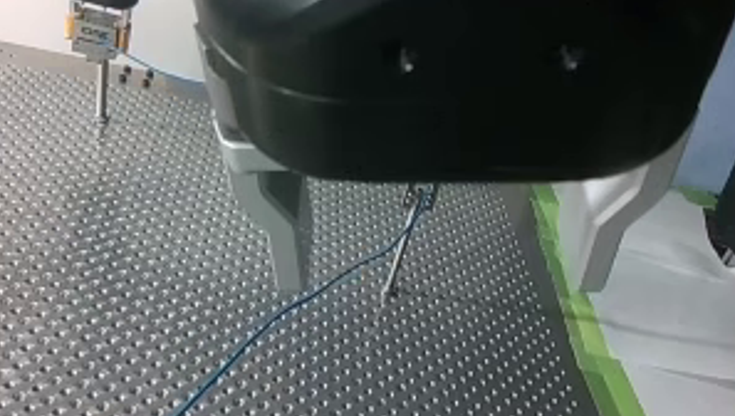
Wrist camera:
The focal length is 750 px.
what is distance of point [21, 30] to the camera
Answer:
Approximately 1.220 meters.
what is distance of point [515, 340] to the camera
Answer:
Approximately 0.754 meters.
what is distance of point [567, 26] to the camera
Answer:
Approximately 0.084 meters.
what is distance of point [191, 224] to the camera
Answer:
Approximately 0.788 meters.
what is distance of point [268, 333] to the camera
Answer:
Approximately 0.678 meters.
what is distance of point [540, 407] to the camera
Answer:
Approximately 0.681 meters.
